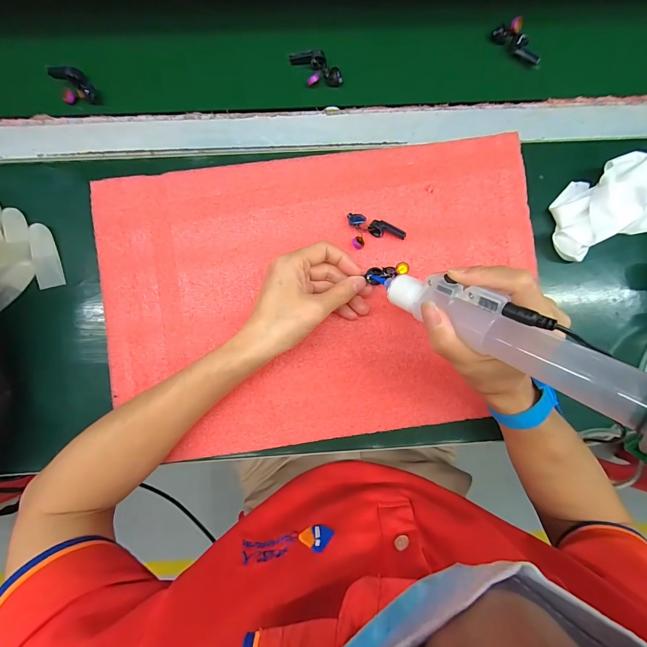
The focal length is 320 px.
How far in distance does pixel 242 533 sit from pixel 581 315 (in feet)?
1.239

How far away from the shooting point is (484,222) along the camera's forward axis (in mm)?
308

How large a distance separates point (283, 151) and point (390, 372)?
0.783 feet

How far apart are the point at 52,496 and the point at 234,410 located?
143mm

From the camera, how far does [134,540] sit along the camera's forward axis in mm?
608

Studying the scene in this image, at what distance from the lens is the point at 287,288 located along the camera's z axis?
24.5cm

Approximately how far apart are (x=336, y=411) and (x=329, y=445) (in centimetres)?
3.9

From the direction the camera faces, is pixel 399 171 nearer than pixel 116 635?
No

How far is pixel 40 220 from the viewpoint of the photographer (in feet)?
0.993

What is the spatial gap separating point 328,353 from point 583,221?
0.269 meters

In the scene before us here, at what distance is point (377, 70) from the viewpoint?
2.560 feet

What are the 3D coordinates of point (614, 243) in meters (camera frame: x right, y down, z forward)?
(0.290, -0.079, 0.320)

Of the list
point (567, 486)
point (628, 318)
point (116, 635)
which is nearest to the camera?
point (116, 635)

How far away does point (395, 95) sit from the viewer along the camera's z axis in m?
0.799

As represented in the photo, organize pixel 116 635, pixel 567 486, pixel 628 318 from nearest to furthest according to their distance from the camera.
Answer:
pixel 116 635
pixel 567 486
pixel 628 318

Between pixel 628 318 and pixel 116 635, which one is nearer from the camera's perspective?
pixel 116 635

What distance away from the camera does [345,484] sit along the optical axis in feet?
1.039

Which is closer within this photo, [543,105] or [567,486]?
[567,486]

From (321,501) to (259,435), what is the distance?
0.083 meters

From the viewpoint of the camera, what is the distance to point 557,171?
0.322m

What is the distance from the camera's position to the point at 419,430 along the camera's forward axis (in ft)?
1.038

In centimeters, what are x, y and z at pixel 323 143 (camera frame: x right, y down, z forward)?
(0.0, -17.8, 31.7)

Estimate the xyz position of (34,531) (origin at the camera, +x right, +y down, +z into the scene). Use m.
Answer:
(-0.213, 0.153, 0.237)
